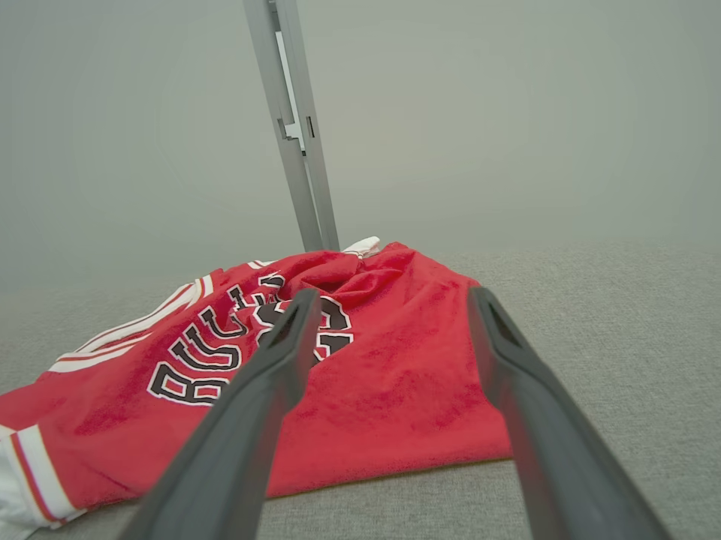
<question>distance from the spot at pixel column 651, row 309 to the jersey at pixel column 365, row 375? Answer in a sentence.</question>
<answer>The spot at pixel column 651, row 309 and the jersey at pixel column 365, row 375 are 25.3 centimetres apart.</answer>
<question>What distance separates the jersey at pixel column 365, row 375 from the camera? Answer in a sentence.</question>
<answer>The camera's distance to the jersey at pixel column 365, row 375 comes out to 24.3 centimetres.</answer>
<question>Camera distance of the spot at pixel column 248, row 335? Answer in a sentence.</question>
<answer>From where the picture was taken, the spot at pixel column 248, row 335 is about 30.4 centimetres away.</answer>
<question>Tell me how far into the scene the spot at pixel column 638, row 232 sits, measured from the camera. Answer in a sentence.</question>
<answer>The distance between the lens and the spot at pixel column 638, row 232 is 69.4 centimetres.</answer>
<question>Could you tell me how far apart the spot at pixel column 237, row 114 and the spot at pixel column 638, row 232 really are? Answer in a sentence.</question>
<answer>The distance of the spot at pixel column 237, row 114 from the spot at pixel column 638, row 232 is about 79.4 centimetres.</answer>
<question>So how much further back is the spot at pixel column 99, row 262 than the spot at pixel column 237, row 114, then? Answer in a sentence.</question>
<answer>The depth gap between the spot at pixel column 237, row 114 and the farther spot at pixel column 99, row 262 is 18.1 centimetres.</answer>
